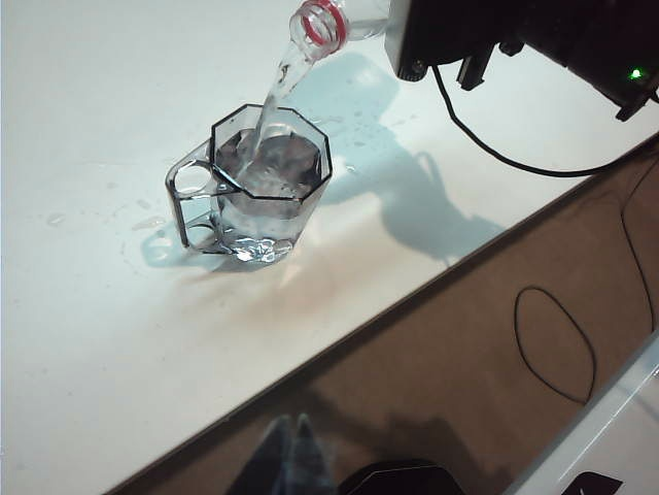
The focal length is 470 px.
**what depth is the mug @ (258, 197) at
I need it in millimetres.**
About 293 millimetres.

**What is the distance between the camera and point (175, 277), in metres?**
About 0.355 metres.

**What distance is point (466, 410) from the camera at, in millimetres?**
About 957 millimetres.

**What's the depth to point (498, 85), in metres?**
About 0.582 metres.

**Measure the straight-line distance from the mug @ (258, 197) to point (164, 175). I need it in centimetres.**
About 14.4 centimetres.

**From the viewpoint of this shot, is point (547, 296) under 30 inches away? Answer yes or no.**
No.

